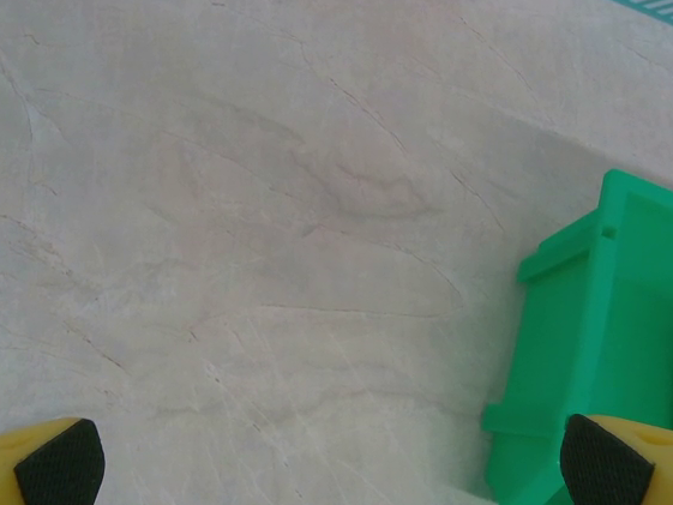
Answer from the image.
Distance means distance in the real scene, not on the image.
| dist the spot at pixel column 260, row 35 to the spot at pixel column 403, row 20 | 4.1 inches. |
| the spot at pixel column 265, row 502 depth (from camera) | 9.1 inches. |
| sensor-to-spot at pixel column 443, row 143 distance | 12.4 inches. |
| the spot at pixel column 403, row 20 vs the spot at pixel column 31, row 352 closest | The spot at pixel column 31, row 352. |
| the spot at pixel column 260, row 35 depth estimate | 12.7 inches. |
